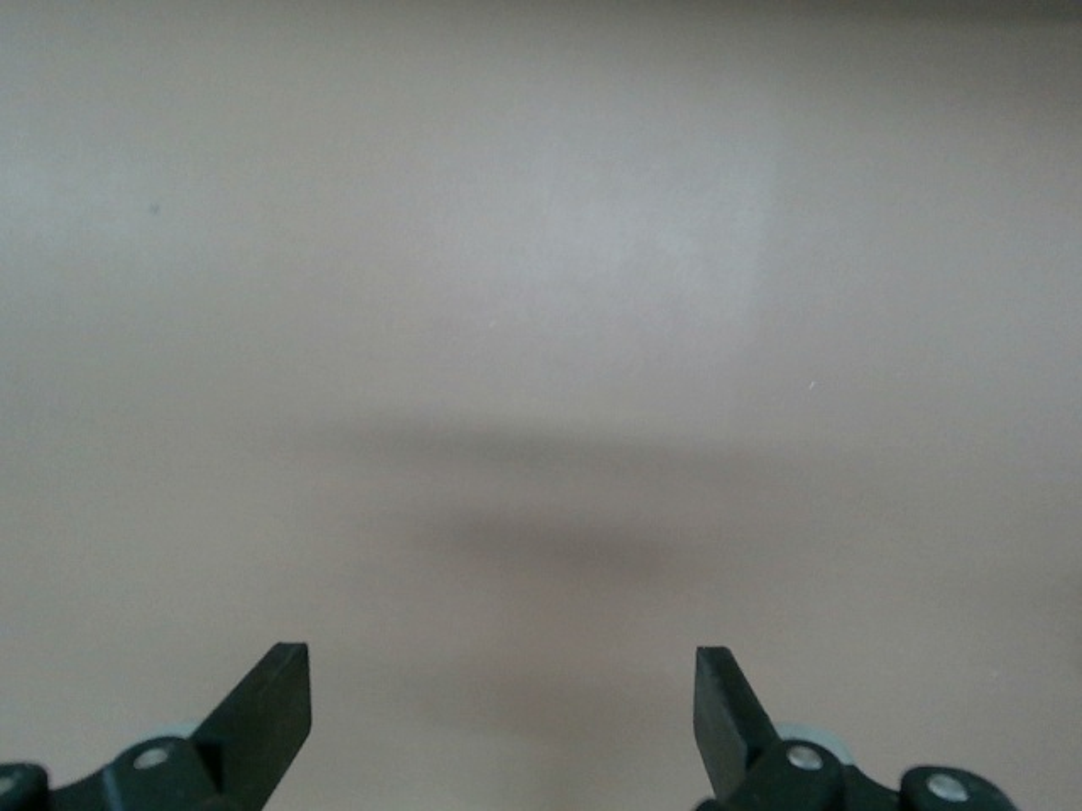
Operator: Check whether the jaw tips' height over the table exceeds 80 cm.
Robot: no
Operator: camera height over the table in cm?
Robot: ~56.0 cm
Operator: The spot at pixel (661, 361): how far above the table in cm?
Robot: ~0.0 cm
